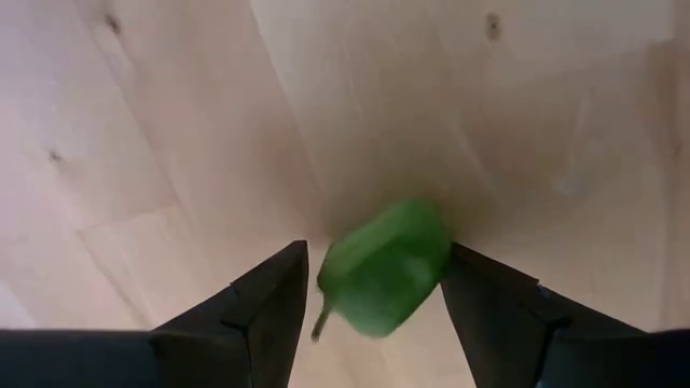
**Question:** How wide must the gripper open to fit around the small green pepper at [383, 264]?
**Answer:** Just about 2.8 cm.

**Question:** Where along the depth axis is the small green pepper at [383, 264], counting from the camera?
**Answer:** Maybe 9.2 cm.

